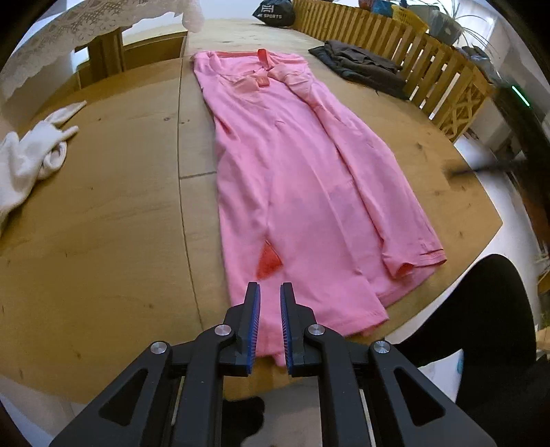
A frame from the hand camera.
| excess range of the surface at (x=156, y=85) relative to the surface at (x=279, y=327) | 16.1cm. |
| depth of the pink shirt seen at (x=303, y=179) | 23.1cm. |
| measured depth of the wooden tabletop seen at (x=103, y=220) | 18.0cm. |
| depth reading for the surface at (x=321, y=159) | 24.9cm. |
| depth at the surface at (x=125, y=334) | 13.8cm. |
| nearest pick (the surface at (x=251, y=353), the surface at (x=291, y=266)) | The surface at (x=251, y=353). |
